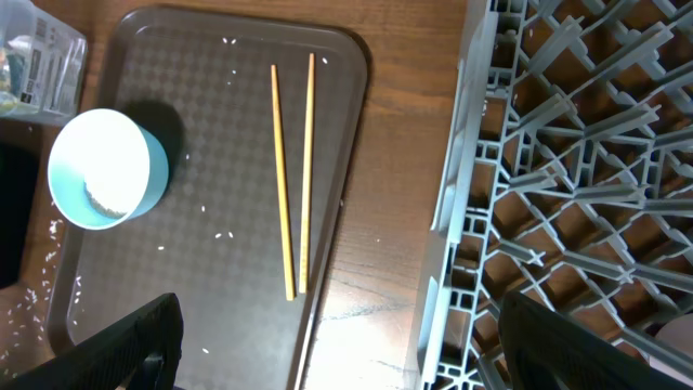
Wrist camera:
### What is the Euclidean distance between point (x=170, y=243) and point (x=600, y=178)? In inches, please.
Approximately 16.5 inches.

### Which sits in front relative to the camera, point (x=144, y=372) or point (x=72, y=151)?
Point (x=144, y=372).

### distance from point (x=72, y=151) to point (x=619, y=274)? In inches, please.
Approximately 19.4 inches.

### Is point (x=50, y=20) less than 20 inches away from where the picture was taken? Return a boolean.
True

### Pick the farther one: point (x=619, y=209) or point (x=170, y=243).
Point (x=170, y=243).

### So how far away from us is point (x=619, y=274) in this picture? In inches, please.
Approximately 8.7 inches.

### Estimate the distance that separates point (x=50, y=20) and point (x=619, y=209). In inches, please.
Approximately 22.7 inches.

